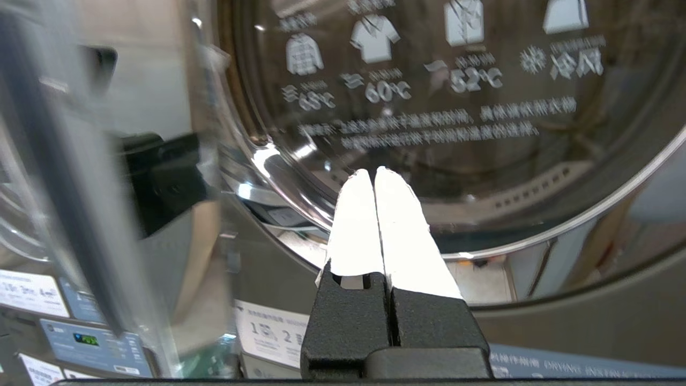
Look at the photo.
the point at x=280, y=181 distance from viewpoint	15.7 inches
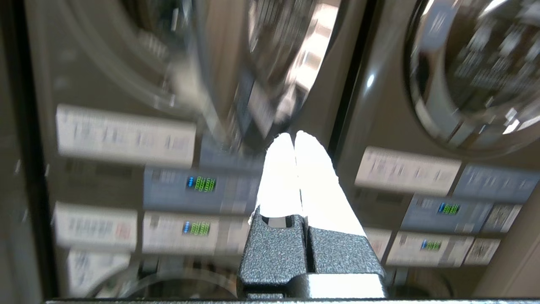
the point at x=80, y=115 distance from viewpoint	22.5 inches
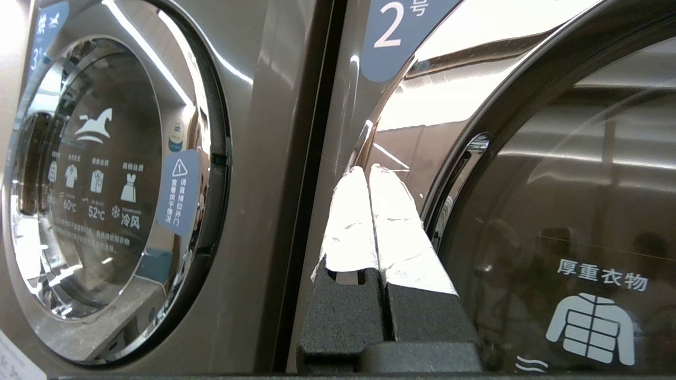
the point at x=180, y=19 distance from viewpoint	17.9 inches
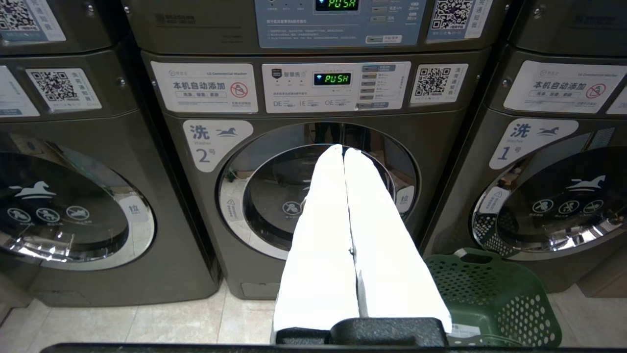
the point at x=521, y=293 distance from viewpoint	42.2 inches
